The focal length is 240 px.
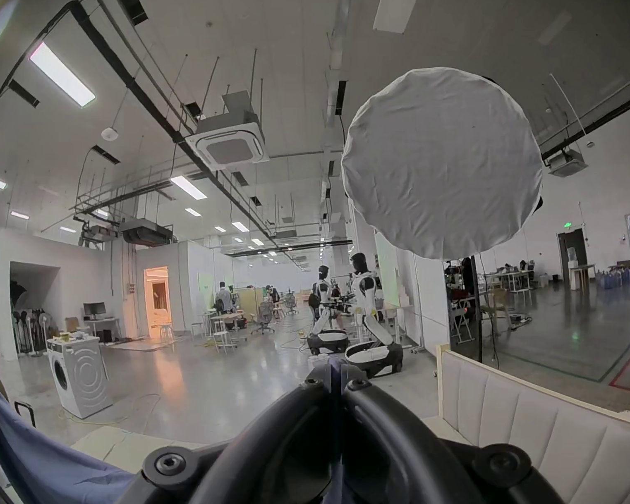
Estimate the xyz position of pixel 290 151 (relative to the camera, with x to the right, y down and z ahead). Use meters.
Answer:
(-0.769, -2.964, 6.575)

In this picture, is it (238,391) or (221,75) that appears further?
(221,75)

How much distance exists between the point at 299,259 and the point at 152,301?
5.125 meters

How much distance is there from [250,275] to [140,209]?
4484mm

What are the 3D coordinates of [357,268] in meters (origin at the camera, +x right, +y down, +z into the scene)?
(0.533, 0.213, 2.930)

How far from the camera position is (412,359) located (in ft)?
9.297

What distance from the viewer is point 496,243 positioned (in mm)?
813

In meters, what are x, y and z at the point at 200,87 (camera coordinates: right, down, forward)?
(-2.385, -3.363, 3.702)

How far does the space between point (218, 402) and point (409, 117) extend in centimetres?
314.5

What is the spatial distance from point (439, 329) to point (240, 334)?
523.3 cm

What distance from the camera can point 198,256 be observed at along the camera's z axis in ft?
23.273

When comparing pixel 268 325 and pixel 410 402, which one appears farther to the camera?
pixel 268 325

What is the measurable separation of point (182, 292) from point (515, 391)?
301.87 inches

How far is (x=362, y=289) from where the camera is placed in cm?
271.9

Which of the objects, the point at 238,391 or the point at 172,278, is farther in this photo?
the point at 172,278

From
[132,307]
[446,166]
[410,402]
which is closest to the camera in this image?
[446,166]

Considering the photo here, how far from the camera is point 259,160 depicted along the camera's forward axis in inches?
140.06

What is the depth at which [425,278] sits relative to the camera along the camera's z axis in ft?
9.589

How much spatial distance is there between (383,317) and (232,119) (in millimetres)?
3351

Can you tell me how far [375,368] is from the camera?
2483mm

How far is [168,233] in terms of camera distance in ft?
22.119

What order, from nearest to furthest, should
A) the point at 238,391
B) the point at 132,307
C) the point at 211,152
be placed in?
the point at 238,391
the point at 211,152
the point at 132,307

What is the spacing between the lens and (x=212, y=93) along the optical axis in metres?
3.965
